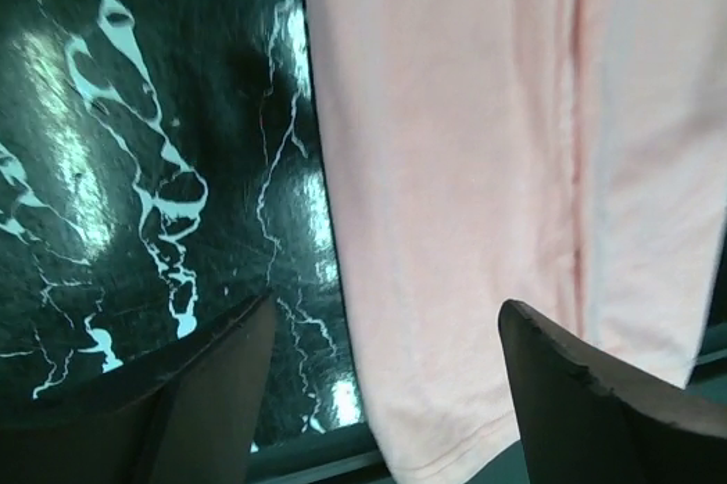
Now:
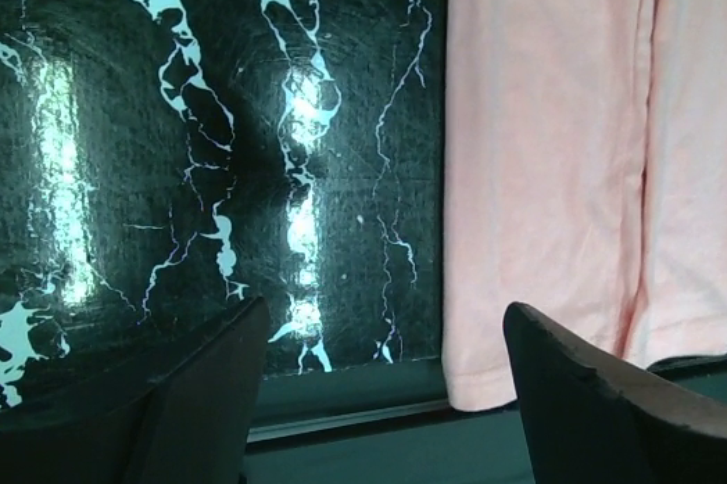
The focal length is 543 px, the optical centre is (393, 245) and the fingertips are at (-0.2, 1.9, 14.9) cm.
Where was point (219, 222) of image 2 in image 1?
[96, 335]
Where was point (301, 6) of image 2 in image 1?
[134, 95]
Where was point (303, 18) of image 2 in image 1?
[139, 109]
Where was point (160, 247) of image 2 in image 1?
[35, 370]
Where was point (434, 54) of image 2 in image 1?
[311, 120]
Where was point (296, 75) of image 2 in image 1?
[147, 173]
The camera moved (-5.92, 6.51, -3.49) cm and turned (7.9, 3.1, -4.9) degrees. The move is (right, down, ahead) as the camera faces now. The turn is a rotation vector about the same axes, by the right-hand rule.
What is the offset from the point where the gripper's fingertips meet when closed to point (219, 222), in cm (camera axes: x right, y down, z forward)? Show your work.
Match in image 1: (96, 335)
Lens distortion: small
Without the rotation = (96, 335) rotated by (-7.9, -3.1, 4.9) degrees = (36, 389)
Parallax in x = 36 - 219 = -183 px
Pixels from centre = 36 - 393 = -357 px
Depth = (focal length * move right - pixels from centre * move ahead) / parallax = (543 * (-5.92) - (-357) * (-3.49)) / (-183) = (-3214.56 - 1245.93) / (-183) = -4460.49 / (-183) = 24.4 cm
Right of the camera = (x - centre x) * depth / focal length = (219 - 393) * 24.4 / 543 = -7.8 cm
Down from the camera = (y - centre y) * depth / focal length = (222 - 245) * 24.4 / 543 = -1.0 cm
Offset = (right, down, depth) - fingertips = (-7.8, -1.0, 24.4) - (-0.2, 1.9, 14.9) = (-7.6, -2.9, 9.5) cm
Would closing now pinch that exact spot? no
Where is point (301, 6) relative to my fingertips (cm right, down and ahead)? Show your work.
Match in image 1: (134, 95)
Lens distortion: small
Without the rotation = (134, 95) rotated by (-7.9, -3.1, 4.9) degrees = (116, 148)
Parallax in x = 116 - 301 = -185 px
Pixels from centre = 116 - 393 = -277 px
Depth = (focal length * move right - pixels from centre * move ahead) / parallax = (543 * (-5.92) - (-277) * (-3.49)) / (-185) = (-3214.56 - 966.73) / (-185) = -4181.29 / (-185) = 22.6 cm
Right of the camera = (x - centre x) * depth / focal length = (301 - 393) * 22.6 / 543 = -3.8 cm
Down from the camera = (y - centre y) * depth / focal length = (6 - 245) * 22.6 / 543 = -9.9 cm
Offset = (right, down, depth) - fingertips = (-3.8, -9.9, 22.6) - (-0.2, 1.9, 14.9) = (-3.6, -11.8, 7.7) cm
Would closing now pinch that exact spot? no
